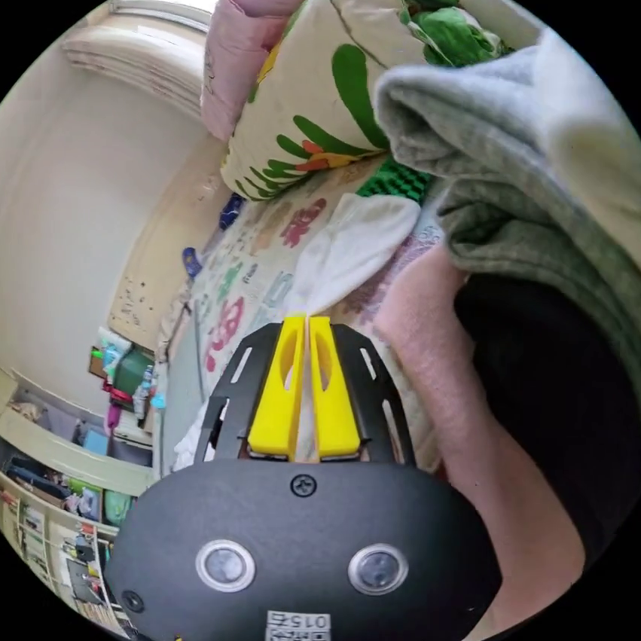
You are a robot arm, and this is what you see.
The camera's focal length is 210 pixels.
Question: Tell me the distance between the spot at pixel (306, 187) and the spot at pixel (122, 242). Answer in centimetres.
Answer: 213.1 centimetres

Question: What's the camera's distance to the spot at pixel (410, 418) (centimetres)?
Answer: 16.1 centimetres

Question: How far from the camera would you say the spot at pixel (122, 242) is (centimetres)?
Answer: 145.1 centimetres

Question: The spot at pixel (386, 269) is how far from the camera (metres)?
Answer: 0.237 metres

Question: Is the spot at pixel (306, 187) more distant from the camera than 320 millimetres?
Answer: Yes

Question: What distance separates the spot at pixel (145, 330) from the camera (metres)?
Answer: 1.767 metres

